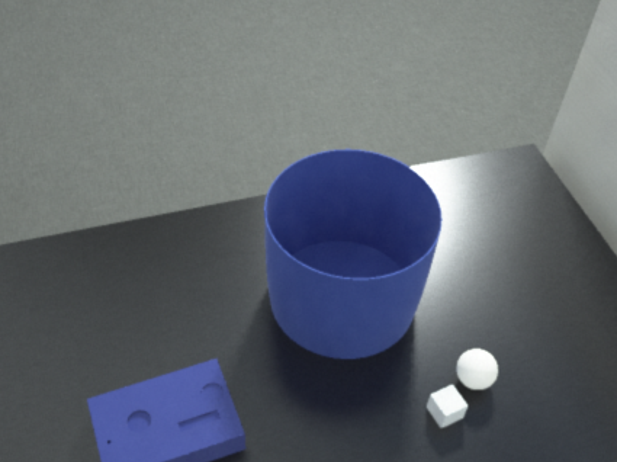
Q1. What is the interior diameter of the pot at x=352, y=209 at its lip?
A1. 24.2 cm

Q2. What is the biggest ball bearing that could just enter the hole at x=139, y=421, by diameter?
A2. 3.2 cm

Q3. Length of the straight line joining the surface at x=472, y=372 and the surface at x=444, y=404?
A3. 6.3 cm

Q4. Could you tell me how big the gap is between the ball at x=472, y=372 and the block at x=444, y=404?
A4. 2.2 cm

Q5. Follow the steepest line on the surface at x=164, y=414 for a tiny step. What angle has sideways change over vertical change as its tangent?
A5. 90 deg

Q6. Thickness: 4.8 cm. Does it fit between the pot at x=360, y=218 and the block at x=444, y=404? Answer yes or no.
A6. yes

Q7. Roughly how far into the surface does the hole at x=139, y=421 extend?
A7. 0.6 cm

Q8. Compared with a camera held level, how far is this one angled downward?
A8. 49 deg

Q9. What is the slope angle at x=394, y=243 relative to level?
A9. 86 deg

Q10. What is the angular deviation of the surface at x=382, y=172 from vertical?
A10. 0 deg

